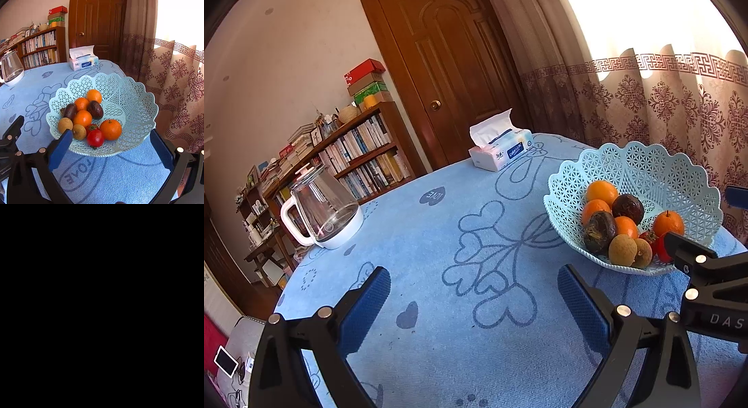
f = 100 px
Of pixel (35,56) and the pale blue lattice fruit basket at pixel (131,100), the more distant from the viewpoint is pixel (35,56).
Of pixel (128,134) and pixel (111,52), the more distant from the viewpoint is pixel (111,52).
Of pixel (174,33) and pixel (135,31), the more distant from the viewpoint is pixel (135,31).
Of pixel (60,79) and pixel (76,155), the more distant from the viewpoint is pixel (60,79).
The distance of pixel (76,155) from the pale blue lattice fruit basket at pixel (131,100) is about 6.8 inches.
The estimated distance from pixel (174,33) to pixel (60,79) is 29.9 inches.
